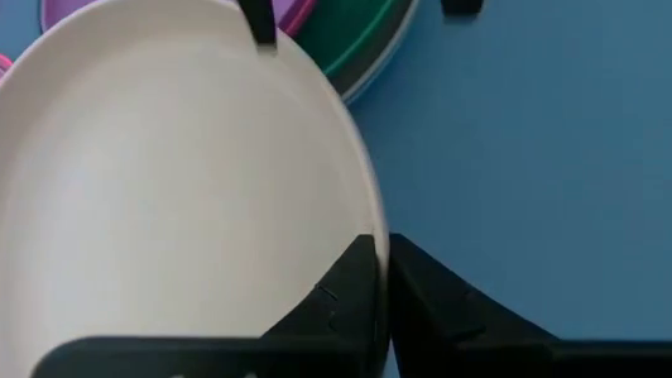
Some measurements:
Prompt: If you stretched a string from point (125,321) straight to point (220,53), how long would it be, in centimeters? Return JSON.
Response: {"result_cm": 10.0}

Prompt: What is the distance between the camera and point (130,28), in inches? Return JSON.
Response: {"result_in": 5.7}

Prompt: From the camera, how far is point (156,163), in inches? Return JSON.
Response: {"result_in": 5.9}

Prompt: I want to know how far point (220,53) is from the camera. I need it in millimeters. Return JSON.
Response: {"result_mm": 138}

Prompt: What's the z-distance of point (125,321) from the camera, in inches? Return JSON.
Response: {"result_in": 5.7}

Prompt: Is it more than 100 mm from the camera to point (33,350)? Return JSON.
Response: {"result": true}

